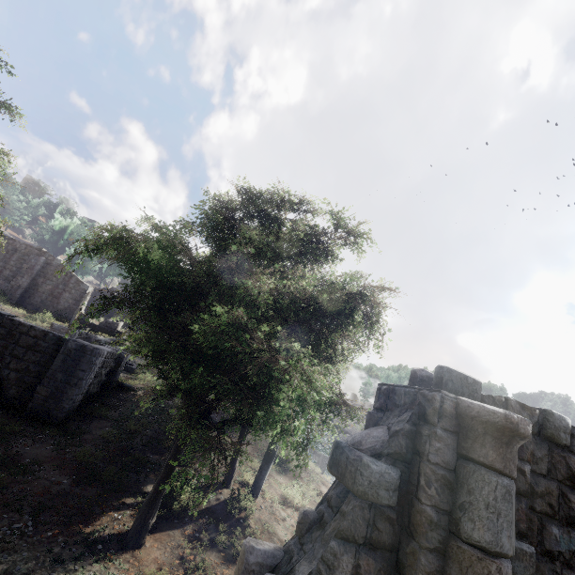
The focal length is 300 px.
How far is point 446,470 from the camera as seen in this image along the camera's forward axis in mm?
3082

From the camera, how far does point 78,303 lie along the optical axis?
31.2 m

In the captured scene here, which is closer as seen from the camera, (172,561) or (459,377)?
(459,377)

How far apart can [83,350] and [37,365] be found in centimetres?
184

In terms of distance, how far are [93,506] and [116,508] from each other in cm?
59

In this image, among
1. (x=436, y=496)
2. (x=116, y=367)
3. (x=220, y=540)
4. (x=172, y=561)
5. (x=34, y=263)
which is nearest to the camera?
(x=436, y=496)

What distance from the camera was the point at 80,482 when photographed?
927cm

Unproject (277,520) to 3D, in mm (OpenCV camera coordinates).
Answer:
(-328, 8174, 10602)

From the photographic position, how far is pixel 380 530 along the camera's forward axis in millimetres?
3046

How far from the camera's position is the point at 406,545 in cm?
296

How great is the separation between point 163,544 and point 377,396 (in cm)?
792

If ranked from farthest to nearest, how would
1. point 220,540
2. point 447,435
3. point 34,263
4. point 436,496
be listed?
point 34,263 → point 220,540 → point 447,435 → point 436,496

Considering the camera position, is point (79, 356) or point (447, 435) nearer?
point (447, 435)

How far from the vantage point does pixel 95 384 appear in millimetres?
15156

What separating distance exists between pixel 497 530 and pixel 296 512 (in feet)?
36.8

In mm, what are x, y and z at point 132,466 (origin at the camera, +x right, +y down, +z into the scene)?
(-5491, 6391, 10814)

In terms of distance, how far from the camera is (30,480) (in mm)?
8665

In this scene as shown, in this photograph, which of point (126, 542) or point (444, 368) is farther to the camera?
point (126, 542)

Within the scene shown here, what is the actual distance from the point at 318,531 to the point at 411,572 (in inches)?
35.7

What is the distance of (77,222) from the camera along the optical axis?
68.7m

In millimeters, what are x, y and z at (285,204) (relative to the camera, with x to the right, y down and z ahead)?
(-58, -2605, 9441)

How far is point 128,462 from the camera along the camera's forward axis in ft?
35.1

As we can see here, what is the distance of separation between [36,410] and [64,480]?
4414mm
